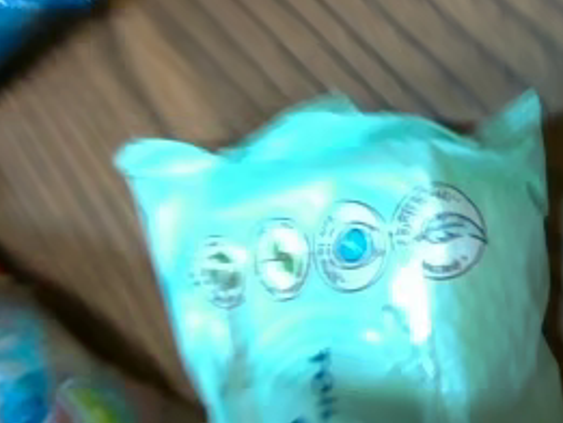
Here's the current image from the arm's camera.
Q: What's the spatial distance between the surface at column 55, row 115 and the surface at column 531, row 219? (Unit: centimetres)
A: 12
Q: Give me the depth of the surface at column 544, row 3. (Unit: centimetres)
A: 13
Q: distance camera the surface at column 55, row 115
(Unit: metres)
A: 0.19
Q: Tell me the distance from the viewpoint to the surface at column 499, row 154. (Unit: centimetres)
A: 11
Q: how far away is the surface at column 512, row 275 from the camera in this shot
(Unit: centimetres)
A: 11
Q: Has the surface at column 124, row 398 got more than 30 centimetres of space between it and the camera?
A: No
